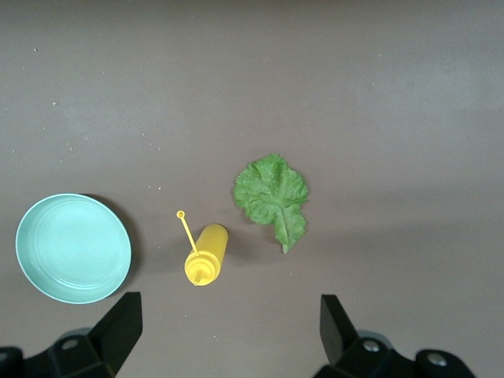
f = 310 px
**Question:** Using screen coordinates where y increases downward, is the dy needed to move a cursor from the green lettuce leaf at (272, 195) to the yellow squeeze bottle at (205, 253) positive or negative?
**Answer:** positive

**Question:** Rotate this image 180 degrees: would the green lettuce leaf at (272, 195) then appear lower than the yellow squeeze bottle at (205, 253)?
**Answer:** yes

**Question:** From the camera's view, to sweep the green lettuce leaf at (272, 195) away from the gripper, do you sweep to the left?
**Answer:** no

